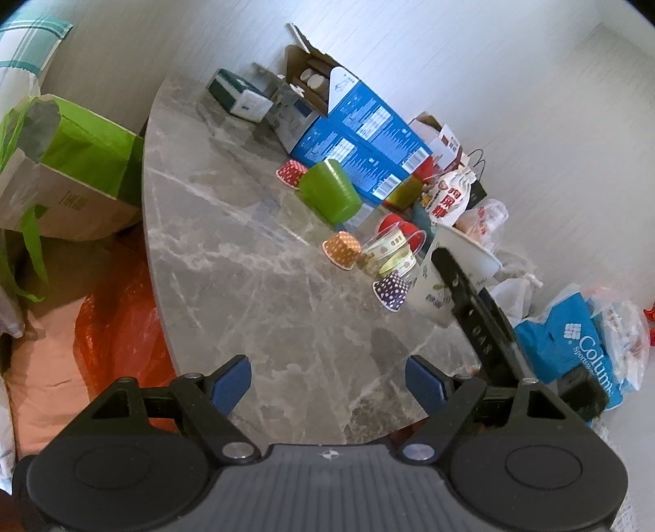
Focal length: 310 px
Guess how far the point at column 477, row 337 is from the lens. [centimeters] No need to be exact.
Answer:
20 centimeters.
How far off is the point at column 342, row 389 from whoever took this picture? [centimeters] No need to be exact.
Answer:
24 centimeters.
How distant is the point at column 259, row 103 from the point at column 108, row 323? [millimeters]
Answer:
506 millimeters.
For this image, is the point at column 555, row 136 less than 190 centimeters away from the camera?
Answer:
Yes.
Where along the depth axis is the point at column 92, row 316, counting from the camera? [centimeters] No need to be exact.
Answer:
37 centimeters.
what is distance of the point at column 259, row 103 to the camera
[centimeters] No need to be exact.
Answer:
54 centimeters.
